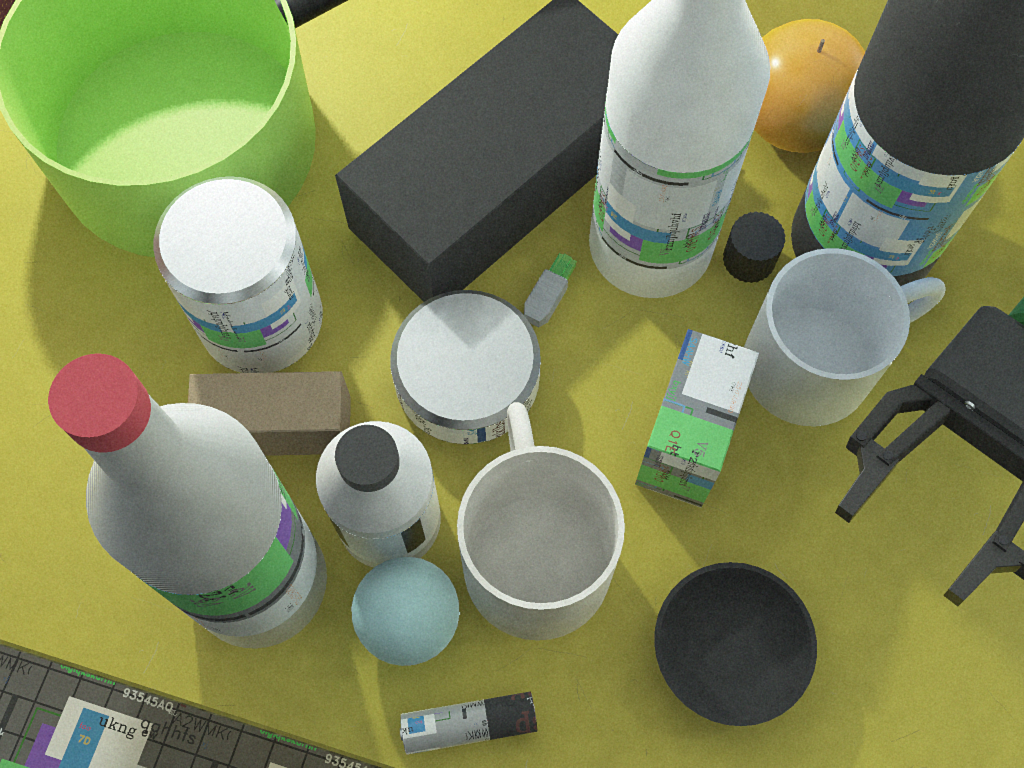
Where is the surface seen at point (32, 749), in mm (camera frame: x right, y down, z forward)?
(-487, 371, 1306)

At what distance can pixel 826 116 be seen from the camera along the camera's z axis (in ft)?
2.471

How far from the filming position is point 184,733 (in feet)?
4.304

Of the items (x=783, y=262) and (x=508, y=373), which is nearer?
(x=508, y=373)

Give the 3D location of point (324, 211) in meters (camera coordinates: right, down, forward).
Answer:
(-0.116, -0.107, 0.795)

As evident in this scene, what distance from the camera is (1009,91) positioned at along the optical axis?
559 millimetres

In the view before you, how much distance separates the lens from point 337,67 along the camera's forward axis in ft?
2.727

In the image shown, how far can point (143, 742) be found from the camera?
130.9 centimetres

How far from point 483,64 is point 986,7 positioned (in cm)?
30.7

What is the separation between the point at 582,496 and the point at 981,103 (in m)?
0.279

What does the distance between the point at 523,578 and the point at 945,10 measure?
360mm

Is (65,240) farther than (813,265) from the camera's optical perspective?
Yes

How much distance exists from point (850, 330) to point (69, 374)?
18.92 inches

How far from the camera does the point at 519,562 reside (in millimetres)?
714

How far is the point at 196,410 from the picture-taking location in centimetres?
53.3

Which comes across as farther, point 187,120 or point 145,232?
point 187,120

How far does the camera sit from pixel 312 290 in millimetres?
727
